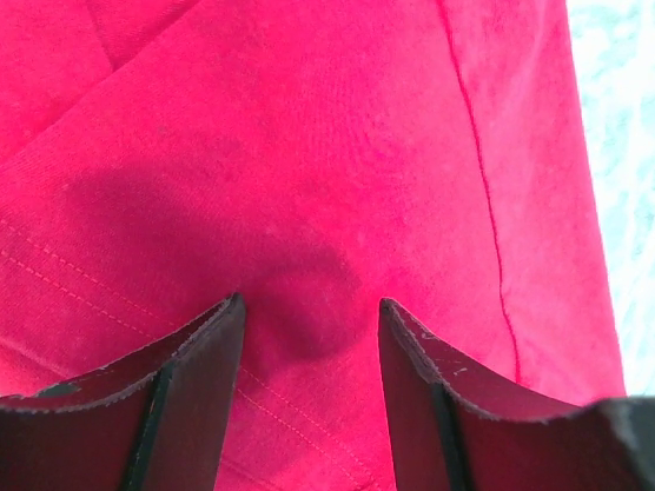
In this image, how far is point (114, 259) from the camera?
12.9cm

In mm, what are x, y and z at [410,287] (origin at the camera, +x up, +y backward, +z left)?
(-16, -179, -32)

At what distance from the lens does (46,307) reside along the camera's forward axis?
12.2 cm

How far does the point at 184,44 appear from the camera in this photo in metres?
0.130

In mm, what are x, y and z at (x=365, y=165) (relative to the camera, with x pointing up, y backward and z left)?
(28, -160, -13)

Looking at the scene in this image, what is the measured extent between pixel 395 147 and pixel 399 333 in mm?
79

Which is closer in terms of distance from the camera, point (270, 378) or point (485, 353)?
point (270, 378)

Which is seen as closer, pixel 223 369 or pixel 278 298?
pixel 223 369

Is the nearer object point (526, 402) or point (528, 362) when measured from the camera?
point (526, 402)

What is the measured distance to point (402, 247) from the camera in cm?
17.3

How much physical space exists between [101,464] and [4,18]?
0.360 ft

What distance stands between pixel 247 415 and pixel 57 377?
0.203 ft

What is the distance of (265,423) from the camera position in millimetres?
162

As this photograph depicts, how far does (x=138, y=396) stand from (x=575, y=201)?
0.217 metres

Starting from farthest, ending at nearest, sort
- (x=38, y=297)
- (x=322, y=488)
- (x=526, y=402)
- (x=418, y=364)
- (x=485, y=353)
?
1. (x=485, y=353)
2. (x=322, y=488)
3. (x=38, y=297)
4. (x=418, y=364)
5. (x=526, y=402)

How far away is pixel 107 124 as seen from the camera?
0.405 feet

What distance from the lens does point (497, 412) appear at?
0.208 ft

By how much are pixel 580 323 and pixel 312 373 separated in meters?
0.157

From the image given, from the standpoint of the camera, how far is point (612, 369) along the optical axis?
25.9 cm

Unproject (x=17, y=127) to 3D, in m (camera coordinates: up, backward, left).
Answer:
(0.030, -0.116, 0.079)

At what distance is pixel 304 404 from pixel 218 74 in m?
0.115

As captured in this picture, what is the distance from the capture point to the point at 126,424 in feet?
0.222

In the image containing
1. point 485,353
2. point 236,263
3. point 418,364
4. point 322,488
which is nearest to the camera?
point 418,364
